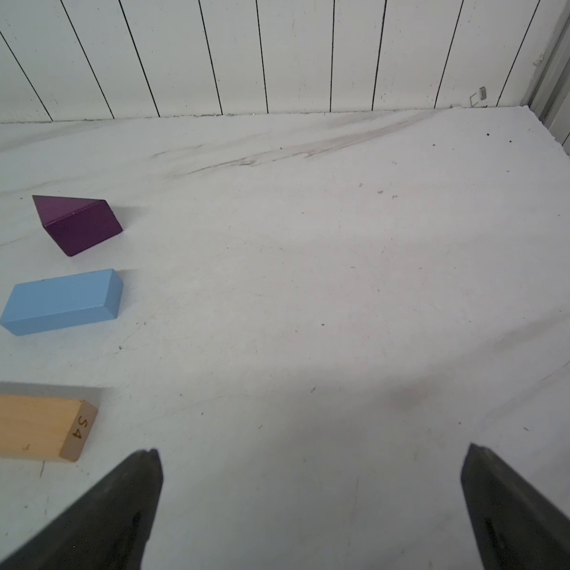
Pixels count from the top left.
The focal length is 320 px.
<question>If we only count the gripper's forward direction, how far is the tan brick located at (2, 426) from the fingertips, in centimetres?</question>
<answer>approximately 4.5 centimetres</answer>
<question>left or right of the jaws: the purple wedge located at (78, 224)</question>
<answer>left</answer>
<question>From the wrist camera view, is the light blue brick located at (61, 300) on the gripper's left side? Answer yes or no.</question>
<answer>yes</answer>
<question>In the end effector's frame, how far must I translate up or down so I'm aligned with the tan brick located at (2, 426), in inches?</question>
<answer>down 1.5 inches</answer>
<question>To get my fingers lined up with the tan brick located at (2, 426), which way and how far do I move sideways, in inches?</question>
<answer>left 6.0 inches</answer>
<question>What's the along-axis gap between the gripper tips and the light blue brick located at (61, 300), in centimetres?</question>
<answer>approximately 10.7 centimetres</answer>
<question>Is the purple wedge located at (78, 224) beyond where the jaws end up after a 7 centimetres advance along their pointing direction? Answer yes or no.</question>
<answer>yes</answer>
